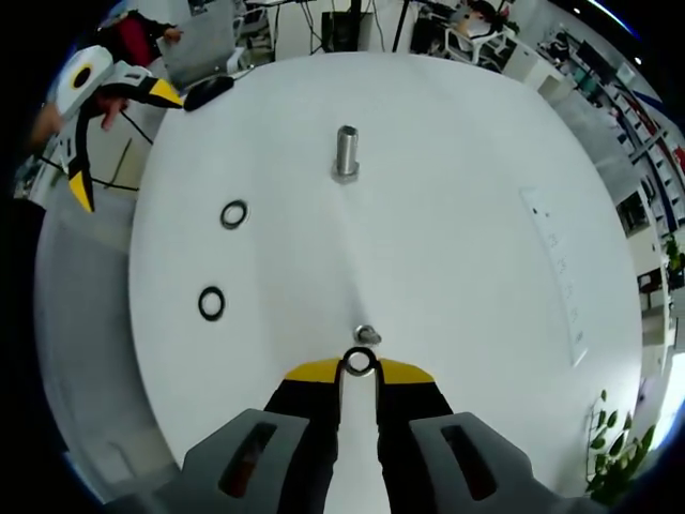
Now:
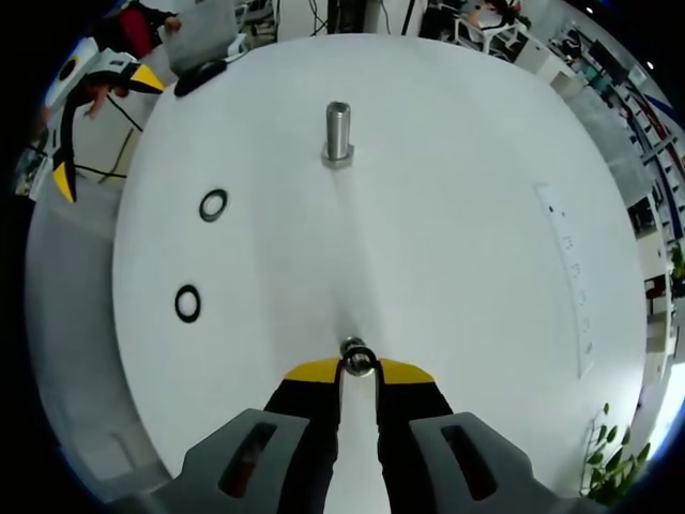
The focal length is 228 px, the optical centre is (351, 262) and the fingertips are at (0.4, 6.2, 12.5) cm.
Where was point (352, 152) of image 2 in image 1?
[358, 168]
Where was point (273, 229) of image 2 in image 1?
[290, 236]
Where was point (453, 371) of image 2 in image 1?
[450, 368]
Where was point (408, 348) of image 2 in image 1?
[408, 348]
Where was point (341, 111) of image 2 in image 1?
[351, 134]
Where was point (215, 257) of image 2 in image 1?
[238, 261]
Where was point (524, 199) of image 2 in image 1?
[511, 203]
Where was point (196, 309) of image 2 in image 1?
[220, 308]
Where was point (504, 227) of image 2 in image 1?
[492, 229]
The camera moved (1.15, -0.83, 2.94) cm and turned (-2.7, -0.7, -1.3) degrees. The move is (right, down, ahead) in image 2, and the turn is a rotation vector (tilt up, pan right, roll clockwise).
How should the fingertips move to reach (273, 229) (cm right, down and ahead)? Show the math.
Same point in image 1: (290, 236)
Lens distortion: too large to triangulate
Depth ≈ 18.5 cm
Right of the camera ≈ -6.6 cm
Down from the camera ≈ -2.8 cm
Offset = (right, down, depth) − fingertips = (-6.6, -2.8, 18.5) − (0.4, 6.2, 12.5) = (-7.0, -9.0, 6.0) cm
Between the fingers? no
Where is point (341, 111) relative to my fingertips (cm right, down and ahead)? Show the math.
Same point in image 1: (351, 134)
Lens distortion: too large to triangulate
Depth ≈ 14.0 cm
Right of the camera ≈ -0.7 cm
Down from the camera ≈ -10.9 cm
Offset = (right, down, depth) − fingertips = (-0.7, -10.9, 14.0) − (0.4, 6.2, 12.5) = (-1.1, -17.1, 1.5) cm
Between the fingers? no
